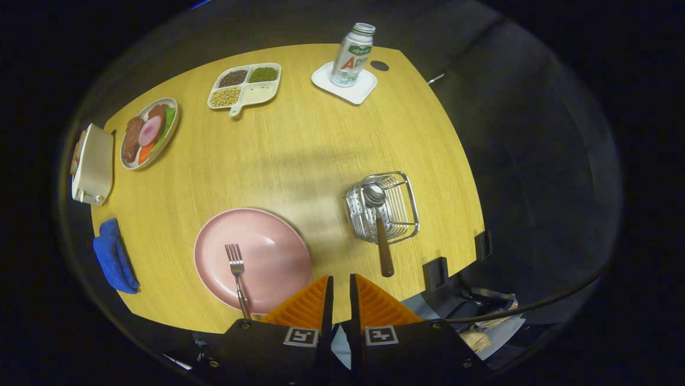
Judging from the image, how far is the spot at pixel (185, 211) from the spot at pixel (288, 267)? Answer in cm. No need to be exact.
23cm
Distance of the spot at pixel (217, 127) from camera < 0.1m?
No
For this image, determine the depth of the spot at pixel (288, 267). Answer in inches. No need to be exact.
11in
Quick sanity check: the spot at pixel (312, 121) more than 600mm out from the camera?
No
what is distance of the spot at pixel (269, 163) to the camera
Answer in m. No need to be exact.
0.32m
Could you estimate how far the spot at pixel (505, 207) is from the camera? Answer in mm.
529mm
